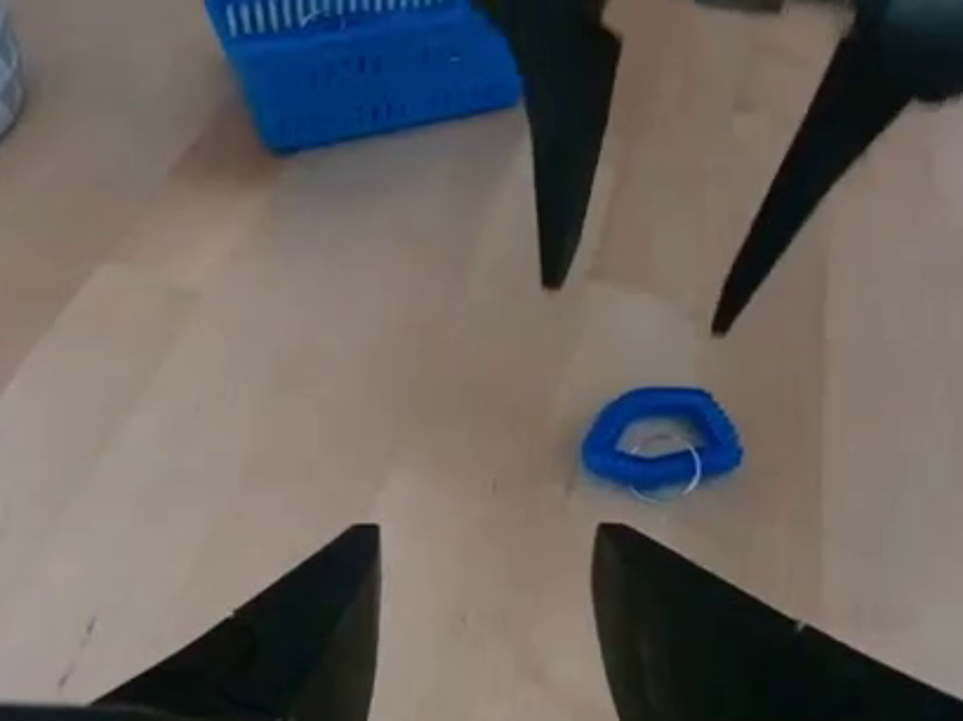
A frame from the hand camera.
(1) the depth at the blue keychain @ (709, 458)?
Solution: 0.256 metres.
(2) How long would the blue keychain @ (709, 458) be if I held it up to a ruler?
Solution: 0.052 metres.
